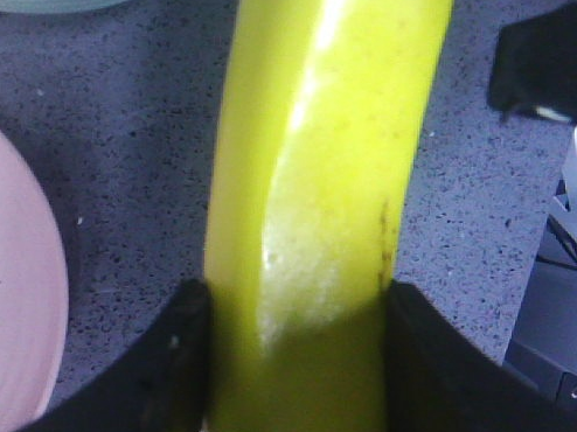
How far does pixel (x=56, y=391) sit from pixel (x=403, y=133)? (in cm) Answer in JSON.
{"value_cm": 19}
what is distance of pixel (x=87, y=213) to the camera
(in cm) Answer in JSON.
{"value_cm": 25}
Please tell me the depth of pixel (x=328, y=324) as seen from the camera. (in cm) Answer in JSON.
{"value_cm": 10}
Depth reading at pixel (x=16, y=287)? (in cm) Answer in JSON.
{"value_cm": 23}
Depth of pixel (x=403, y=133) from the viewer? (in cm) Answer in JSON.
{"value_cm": 11}
